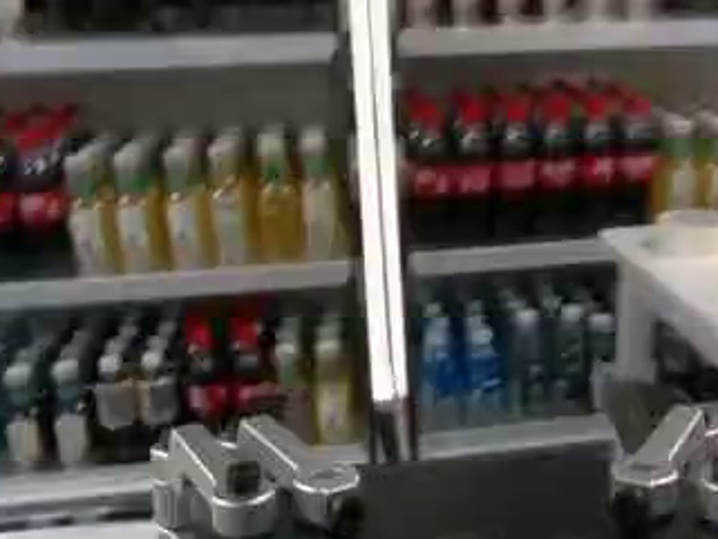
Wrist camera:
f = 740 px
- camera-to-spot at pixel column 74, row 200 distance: 4 ft
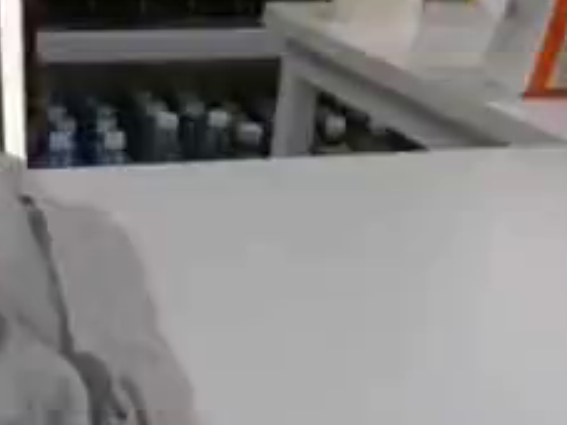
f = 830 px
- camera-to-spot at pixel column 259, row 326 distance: 1 ft
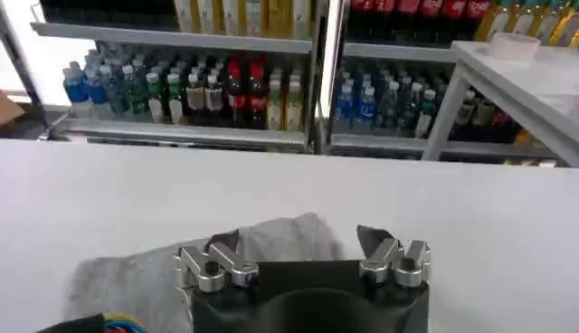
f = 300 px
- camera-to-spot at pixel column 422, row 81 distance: 4 ft
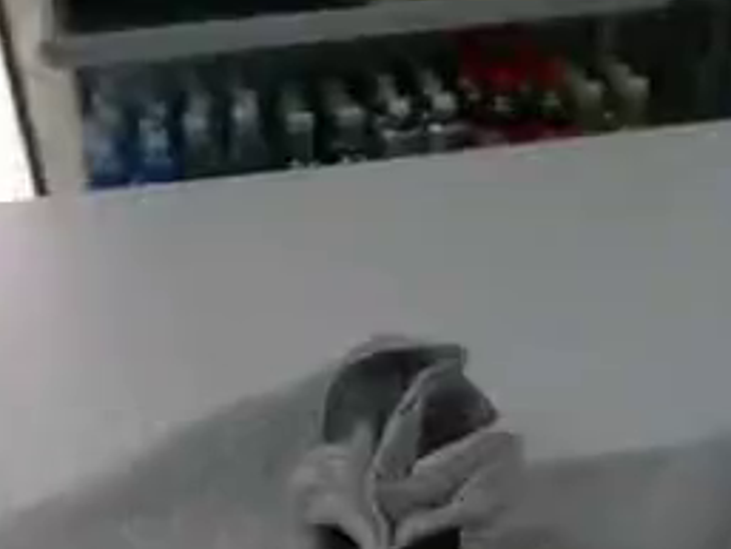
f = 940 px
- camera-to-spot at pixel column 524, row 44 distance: 5 ft
